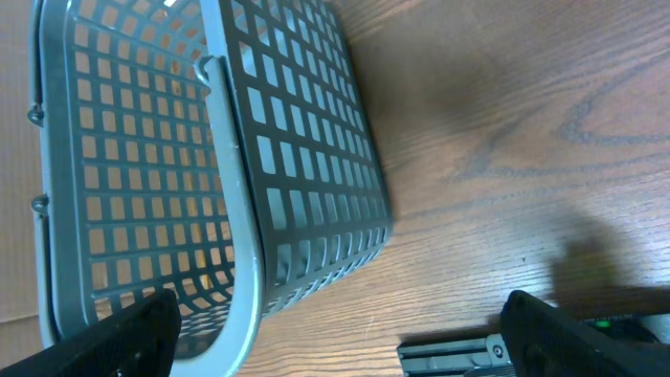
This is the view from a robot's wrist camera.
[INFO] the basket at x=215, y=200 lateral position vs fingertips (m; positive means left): +0.154
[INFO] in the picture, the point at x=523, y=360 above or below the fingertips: below
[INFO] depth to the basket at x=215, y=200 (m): 0.428
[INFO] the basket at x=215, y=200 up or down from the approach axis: down
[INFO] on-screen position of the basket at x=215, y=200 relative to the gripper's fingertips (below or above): above
